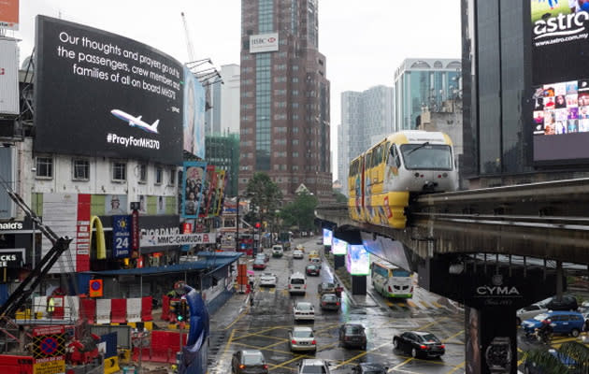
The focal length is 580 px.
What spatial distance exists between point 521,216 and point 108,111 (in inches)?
1553

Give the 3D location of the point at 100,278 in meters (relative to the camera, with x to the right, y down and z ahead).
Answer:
(-14.90, 7.00, 44.59)

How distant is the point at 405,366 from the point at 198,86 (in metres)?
42.9

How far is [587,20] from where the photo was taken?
5791cm

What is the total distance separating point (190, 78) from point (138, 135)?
11.7m

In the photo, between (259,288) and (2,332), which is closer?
(2,332)

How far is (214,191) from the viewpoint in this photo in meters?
60.2

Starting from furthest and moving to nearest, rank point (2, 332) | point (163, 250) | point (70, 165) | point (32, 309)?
point (163, 250), point (70, 165), point (32, 309), point (2, 332)

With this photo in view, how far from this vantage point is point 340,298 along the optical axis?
165 feet

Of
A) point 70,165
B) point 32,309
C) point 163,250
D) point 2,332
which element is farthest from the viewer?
point 163,250

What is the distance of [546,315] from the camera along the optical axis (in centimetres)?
3628

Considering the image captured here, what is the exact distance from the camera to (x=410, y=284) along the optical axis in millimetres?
50094

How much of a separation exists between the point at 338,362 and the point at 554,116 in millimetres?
43264

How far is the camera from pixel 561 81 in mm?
61062

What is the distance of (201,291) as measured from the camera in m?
40.3

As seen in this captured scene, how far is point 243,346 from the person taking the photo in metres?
32.3

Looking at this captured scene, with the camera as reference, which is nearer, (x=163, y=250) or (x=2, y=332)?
(x=2, y=332)

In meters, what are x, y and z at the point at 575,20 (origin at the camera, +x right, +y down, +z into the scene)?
(28.47, -16.91, 58.84)

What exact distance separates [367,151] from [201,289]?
1729 cm

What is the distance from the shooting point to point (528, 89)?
7862cm

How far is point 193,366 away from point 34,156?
87.0 ft

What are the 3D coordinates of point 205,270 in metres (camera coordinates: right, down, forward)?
(-7.15, 6.70, 46.50)

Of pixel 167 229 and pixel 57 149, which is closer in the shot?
pixel 57 149
